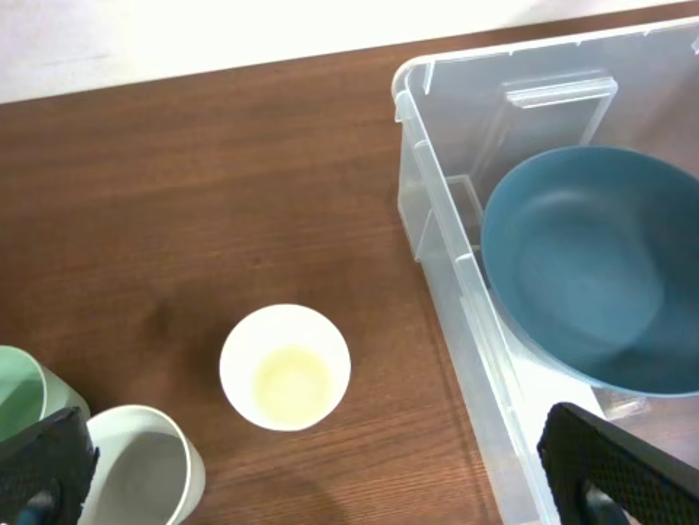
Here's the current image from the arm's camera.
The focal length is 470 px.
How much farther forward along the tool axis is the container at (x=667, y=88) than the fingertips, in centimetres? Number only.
33.7
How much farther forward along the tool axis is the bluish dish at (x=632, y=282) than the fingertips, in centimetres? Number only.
27.2
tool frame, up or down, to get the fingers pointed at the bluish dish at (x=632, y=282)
down
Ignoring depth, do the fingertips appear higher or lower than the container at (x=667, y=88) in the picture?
lower
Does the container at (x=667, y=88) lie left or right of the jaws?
right
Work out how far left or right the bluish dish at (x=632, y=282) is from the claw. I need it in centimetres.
right 25.7
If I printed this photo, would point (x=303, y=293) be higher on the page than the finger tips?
yes
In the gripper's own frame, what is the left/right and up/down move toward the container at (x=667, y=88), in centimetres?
right 28.2 and up 3.3
